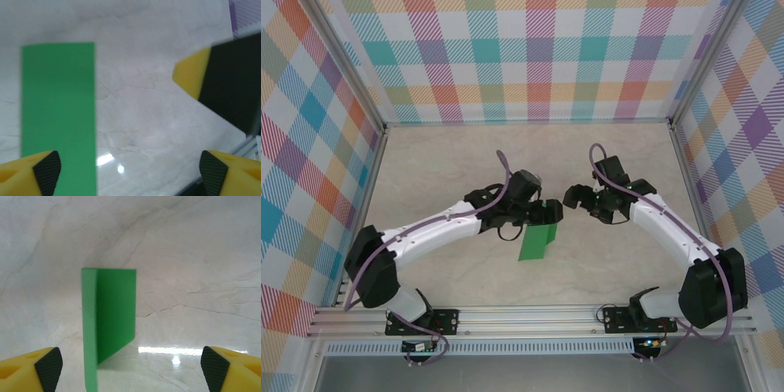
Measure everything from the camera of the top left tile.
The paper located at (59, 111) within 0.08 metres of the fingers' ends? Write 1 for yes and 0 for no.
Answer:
0
